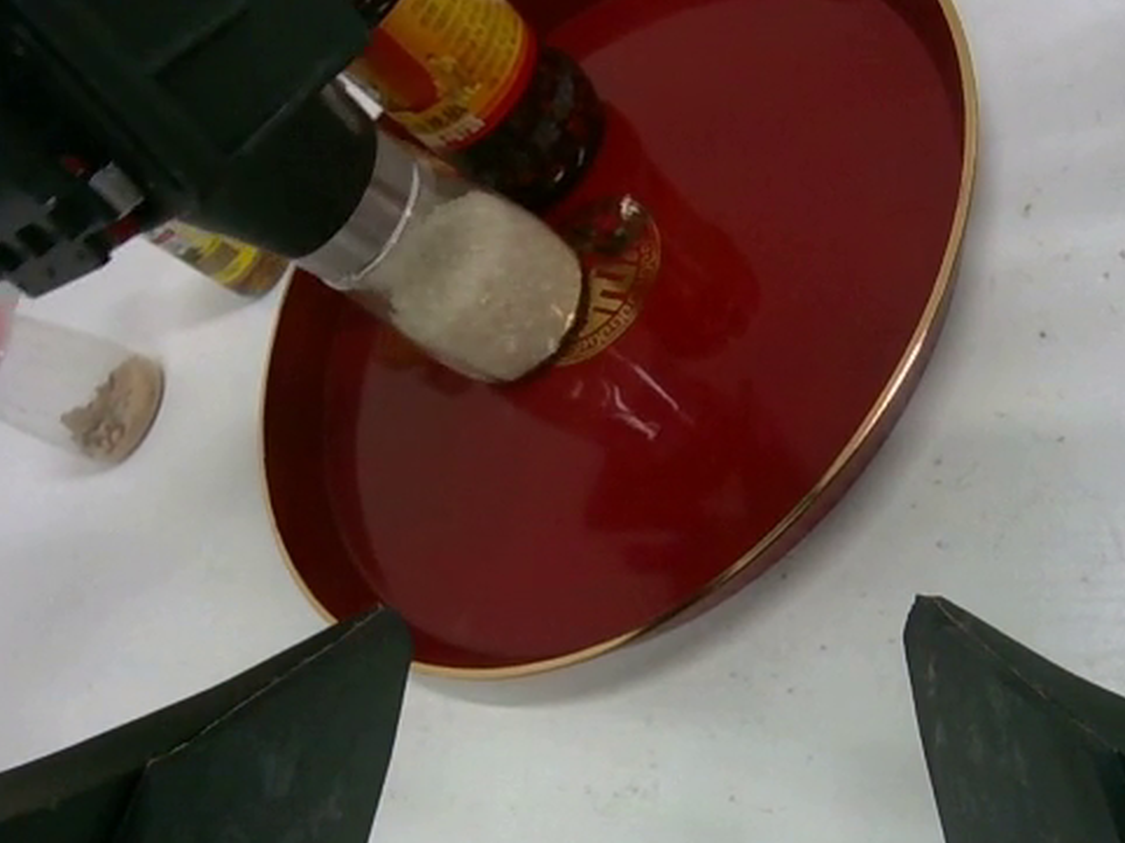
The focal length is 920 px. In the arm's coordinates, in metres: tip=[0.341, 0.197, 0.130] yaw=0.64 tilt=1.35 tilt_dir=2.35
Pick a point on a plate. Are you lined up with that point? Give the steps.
Plate: at (544, 519)
Spot straight below the gripper: (889, 729)
Gap right in the image ≈ -0.108 m
Gap up in the image ≈ 0.081 m
Image right, in the arm's axes = (cos(yaw), sin(yaw)) = (cos(0.64), sin(0.64)) = (0.802, 0.597)
Image up, in the arm's axes = (-sin(yaw), cos(yaw)) = (-0.597, 0.802)
Move = gap right × image right + gap up × image up = -0.108 × (0.802, 0.597) + 0.081 × (-0.597, 0.802) = (-0.135, 0.000) m
Goal = tip + move = (0.341, 0.197) + (-0.135, 0.000) = (0.206, 0.197) m
Length of the move = √((-0.135)² + 0.000²) = 0.135 m
Lined up (within 0.02 m)? 0.135 ≥ 0.02, so no
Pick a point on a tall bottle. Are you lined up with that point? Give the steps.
Tall bottle: at (460, 73)
Spot straight below the gripper: (889, 729)
Gap right in the image ≈ -0.097 m
Gap up in the image ≈ 0.216 m
Image right, in the arm's axes = (cos(yaw), sin(yaw)) = (cos(0.64), sin(0.64)) = (0.802, 0.597)
Image up, in the arm's axes = (-sin(yaw), cos(yaw)) = (-0.597, 0.802)
Move = gap right × image right + gap up × image up = -0.097 × (0.802, 0.597) + 0.216 × (-0.597, 0.802) = (-0.207, 0.115) m
Goal = tip + move = (0.341, 0.197) + (-0.207, 0.115) = (0.134, 0.312) m
Length of the move = √((-0.207)² + 0.115²) = 0.237 m
Lined up (within 0.02 m)? 0.237 ≥ 0.02, so no
